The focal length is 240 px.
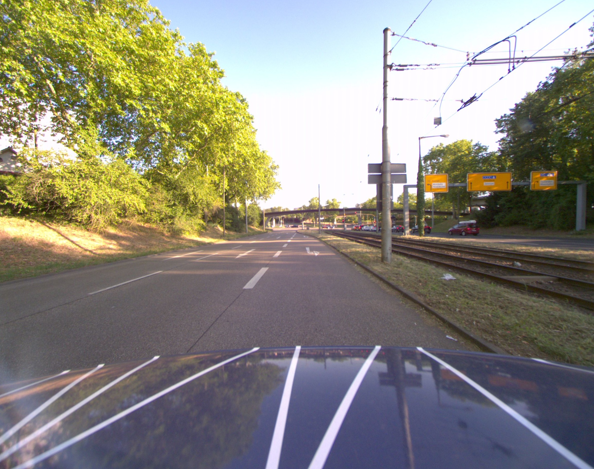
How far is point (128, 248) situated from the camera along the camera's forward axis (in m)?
15.9

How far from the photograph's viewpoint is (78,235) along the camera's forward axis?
14869 mm

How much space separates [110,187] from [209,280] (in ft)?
47.7

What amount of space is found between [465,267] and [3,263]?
59.5 feet

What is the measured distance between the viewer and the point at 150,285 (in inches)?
287

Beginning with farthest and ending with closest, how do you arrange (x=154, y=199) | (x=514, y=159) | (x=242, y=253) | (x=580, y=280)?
(x=514, y=159) > (x=154, y=199) > (x=242, y=253) > (x=580, y=280)

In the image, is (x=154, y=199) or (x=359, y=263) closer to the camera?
(x=359, y=263)

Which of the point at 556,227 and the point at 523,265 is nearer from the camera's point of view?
the point at 523,265

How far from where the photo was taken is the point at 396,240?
23.2 metres

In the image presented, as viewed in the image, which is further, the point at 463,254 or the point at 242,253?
the point at 242,253

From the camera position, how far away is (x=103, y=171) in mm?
14275

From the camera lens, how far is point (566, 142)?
2652 cm

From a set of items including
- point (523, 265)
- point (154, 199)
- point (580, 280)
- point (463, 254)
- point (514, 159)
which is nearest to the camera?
point (580, 280)

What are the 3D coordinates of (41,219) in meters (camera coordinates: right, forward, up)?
(-16.52, 15.31, 0.99)

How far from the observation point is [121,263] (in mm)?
11940

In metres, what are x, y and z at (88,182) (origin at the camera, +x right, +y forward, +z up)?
(-14.35, 16.21, 3.60)

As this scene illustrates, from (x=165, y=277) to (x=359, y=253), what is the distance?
28.1 feet

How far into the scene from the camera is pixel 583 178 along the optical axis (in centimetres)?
2684

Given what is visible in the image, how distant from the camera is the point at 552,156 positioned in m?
31.4

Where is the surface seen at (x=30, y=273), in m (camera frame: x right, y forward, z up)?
(-9.74, 8.73, -1.43)

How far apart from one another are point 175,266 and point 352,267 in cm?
777

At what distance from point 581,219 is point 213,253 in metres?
37.3

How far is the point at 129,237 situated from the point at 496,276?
21.8 m
